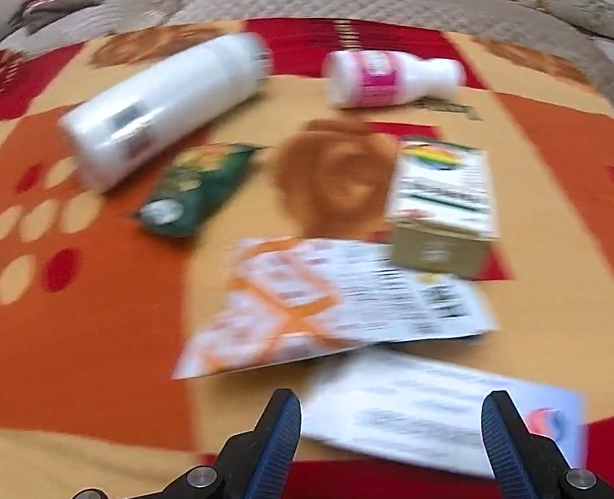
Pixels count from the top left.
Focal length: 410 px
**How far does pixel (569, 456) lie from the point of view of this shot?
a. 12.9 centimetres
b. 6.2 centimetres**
a. 12.9 centimetres

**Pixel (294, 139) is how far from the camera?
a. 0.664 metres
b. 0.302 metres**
b. 0.302 metres

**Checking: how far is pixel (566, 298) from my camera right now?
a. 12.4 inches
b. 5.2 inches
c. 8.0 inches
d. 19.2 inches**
c. 8.0 inches

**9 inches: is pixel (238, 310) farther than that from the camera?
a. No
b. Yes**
a. No

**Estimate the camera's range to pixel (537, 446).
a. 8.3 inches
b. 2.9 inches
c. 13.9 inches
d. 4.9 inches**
b. 2.9 inches

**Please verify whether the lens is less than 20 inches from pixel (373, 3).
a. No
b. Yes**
a. No

